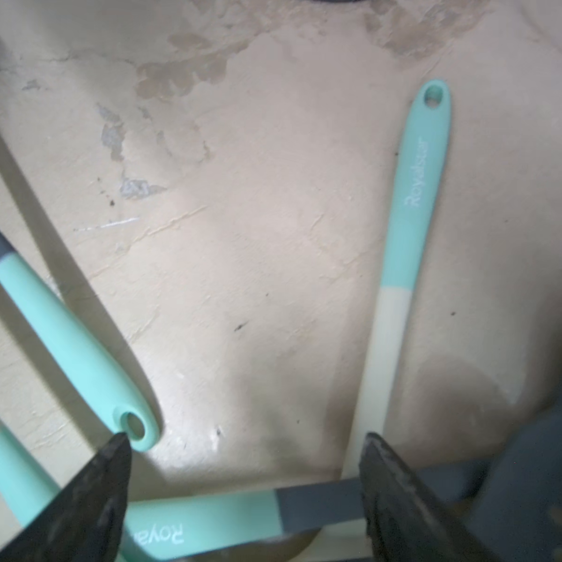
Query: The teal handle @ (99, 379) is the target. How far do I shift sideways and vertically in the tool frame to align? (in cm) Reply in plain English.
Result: The gripper should go 7.1 centimetres to the left and 2.0 centimetres down.
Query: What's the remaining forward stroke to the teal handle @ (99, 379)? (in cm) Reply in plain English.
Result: 5.2 centimetres from the fingertips.
